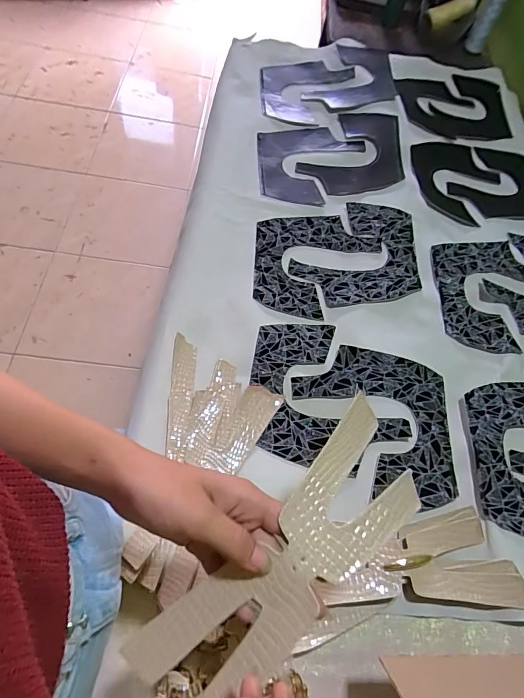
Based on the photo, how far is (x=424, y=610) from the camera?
0.399 m

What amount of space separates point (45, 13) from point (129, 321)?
6.147 ft

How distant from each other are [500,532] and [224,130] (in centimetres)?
69.7

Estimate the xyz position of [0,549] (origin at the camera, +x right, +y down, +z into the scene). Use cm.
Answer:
(-11.1, 8.5, 17.4)

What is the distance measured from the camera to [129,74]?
2.010 metres

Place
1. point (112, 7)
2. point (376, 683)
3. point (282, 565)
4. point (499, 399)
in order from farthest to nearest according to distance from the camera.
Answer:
1. point (112, 7)
2. point (499, 399)
3. point (376, 683)
4. point (282, 565)

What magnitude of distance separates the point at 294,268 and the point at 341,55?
505mm

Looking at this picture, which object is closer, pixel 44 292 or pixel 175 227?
pixel 44 292

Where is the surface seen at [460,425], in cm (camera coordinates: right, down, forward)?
(23.1, 8.9, 47.8)

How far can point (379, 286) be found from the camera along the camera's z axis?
56.6 centimetres

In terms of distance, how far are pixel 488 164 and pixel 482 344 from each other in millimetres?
378

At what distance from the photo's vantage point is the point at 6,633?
171mm

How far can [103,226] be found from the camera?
149.3cm

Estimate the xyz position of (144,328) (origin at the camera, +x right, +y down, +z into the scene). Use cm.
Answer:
(-37.6, -6.5, 131.9)

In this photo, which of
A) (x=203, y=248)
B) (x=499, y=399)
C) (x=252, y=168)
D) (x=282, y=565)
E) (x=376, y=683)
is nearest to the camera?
(x=282, y=565)

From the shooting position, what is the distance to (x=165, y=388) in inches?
18.74

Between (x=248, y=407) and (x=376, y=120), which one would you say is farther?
(x=376, y=120)

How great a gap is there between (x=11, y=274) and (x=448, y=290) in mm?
1337

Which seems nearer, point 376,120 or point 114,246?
point 376,120

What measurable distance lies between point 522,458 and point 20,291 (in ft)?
4.614

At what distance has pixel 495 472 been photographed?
17.98 inches

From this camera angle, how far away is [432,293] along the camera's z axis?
561mm

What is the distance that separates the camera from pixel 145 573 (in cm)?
38.1
